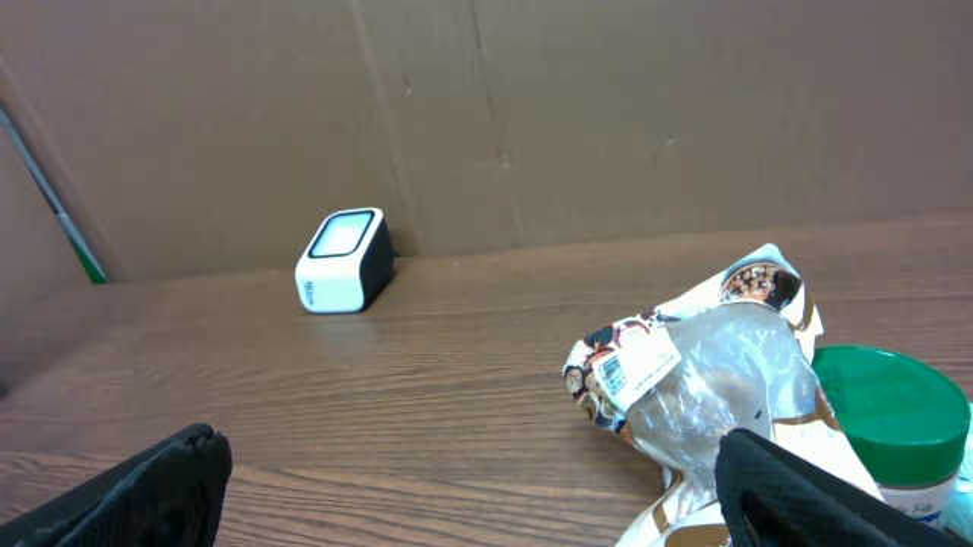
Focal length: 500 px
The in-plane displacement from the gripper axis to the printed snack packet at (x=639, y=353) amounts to 8.8 centimeters right and 8.8 centimeters down.
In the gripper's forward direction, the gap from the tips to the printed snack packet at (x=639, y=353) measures 16.4 centimeters.
